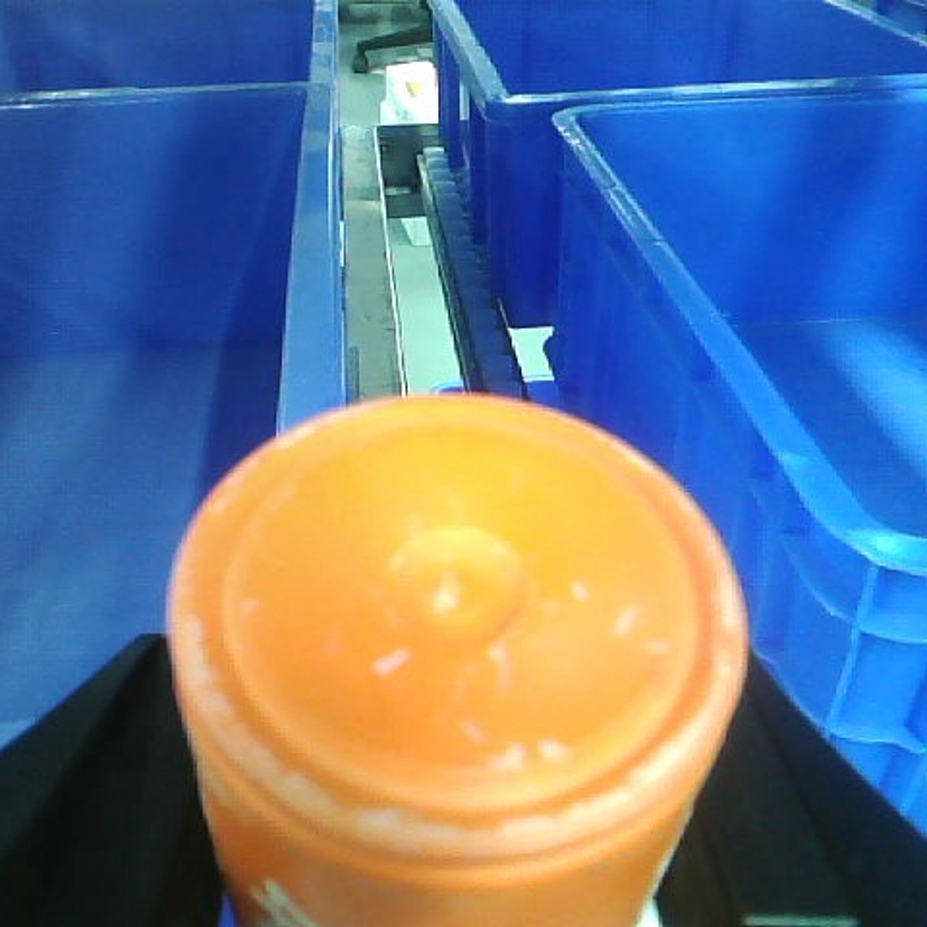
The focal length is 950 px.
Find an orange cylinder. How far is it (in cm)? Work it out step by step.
Location: (454, 618)
Edges: (172, 660), (746, 660)
Span in pixels = 746 - 172 = 574 px
Actual span ≈ 4.9 cm
Depth = focal length · actual span / span in pixels = 950 · 4.9 / 574 = 8.1 cm
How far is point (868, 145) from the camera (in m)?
0.593
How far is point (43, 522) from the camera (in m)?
0.492
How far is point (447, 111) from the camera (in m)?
0.860
